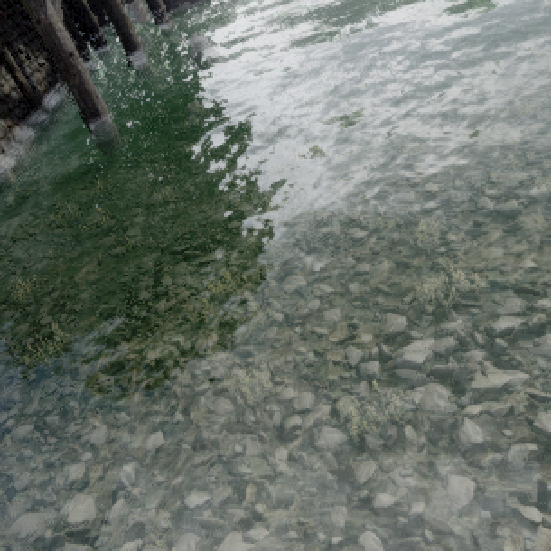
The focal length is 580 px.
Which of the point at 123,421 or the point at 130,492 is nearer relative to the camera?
the point at 130,492

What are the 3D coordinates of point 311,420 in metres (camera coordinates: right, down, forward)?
(0.25, 1.03, 4.21)

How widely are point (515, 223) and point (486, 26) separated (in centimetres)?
577

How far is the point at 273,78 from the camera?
11204 mm

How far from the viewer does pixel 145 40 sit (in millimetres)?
17669

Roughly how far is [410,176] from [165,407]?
3742 millimetres

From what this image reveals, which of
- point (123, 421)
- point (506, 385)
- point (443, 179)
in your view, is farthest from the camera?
point (443, 179)

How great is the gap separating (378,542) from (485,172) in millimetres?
4104

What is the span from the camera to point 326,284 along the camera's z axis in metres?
5.46

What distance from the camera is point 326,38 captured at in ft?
40.2

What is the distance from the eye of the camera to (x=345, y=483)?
3.78 m

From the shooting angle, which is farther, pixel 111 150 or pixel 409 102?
pixel 111 150

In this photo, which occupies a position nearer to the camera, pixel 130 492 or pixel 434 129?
pixel 130 492

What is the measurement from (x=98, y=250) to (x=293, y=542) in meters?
4.94

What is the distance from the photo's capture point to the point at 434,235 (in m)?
5.57

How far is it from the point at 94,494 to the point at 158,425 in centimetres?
69

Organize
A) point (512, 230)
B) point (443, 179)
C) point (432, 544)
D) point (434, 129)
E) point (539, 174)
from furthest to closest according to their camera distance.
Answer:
point (434, 129), point (443, 179), point (539, 174), point (512, 230), point (432, 544)

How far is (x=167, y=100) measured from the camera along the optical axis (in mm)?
12242

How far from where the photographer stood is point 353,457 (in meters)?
3.92

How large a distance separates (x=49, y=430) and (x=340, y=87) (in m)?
7.17

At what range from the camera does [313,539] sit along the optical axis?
3.54 metres

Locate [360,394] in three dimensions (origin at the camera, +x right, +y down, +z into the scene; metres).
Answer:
(0.60, 0.85, 4.24)

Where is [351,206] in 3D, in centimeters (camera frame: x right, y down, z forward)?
(82, -77, 645)
